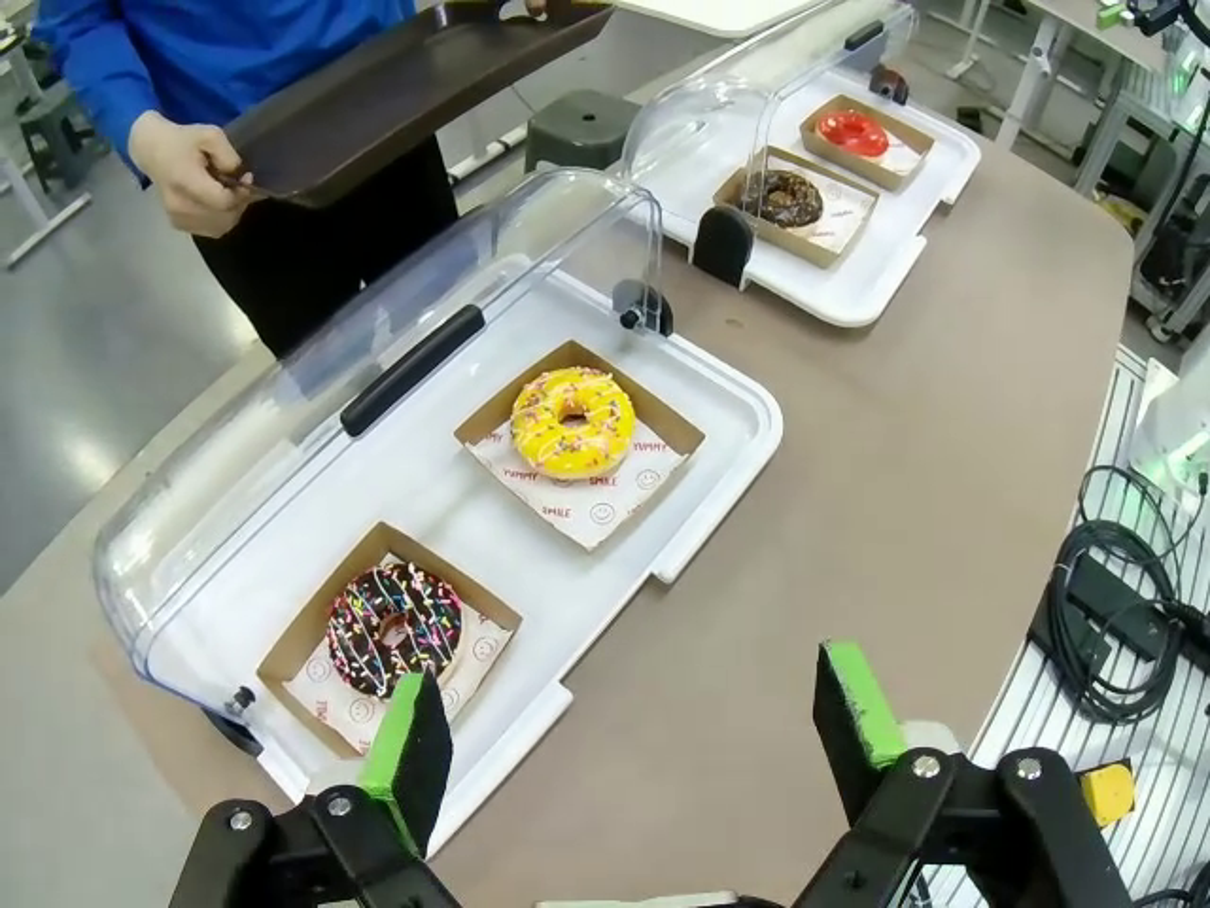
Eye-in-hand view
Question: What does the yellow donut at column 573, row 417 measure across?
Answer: Roughly 0.091 m.

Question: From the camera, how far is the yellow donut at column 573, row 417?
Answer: Roughly 0.525 m.

